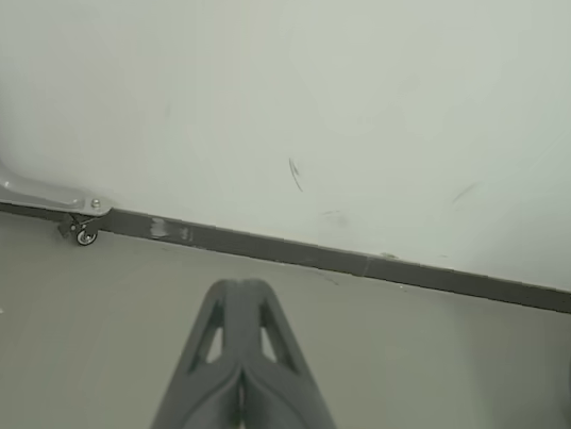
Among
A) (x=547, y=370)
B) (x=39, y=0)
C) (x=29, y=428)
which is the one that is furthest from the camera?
(x=547, y=370)

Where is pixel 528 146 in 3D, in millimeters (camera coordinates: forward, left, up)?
(793, -359, 99)

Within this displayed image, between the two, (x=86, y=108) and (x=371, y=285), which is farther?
(x=371, y=285)

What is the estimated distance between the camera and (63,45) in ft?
2.379

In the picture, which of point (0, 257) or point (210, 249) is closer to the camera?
point (0, 257)

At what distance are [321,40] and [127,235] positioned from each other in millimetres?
447

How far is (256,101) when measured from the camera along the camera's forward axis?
767 mm

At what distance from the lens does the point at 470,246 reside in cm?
89.3

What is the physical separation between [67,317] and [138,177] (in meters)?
0.256

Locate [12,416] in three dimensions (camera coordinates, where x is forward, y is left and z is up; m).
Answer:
(0.562, 0.321, -0.237)

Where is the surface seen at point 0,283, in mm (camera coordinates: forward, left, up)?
(724, 420, -101)

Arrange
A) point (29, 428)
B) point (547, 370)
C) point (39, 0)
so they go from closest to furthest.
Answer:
point (29, 428), point (39, 0), point (547, 370)

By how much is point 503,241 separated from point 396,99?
12.62 inches

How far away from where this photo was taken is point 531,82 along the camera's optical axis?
74.2 centimetres

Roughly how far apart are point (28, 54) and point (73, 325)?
393mm

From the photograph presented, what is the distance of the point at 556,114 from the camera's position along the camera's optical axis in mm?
766

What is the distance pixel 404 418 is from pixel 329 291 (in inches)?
9.80

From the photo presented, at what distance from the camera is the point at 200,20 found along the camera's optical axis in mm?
709

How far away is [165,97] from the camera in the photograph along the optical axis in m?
0.765

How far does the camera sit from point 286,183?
2.750ft

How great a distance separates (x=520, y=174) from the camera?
0.819 m

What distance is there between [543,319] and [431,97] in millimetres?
461

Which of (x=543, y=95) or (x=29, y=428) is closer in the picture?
(x=29, y=428)
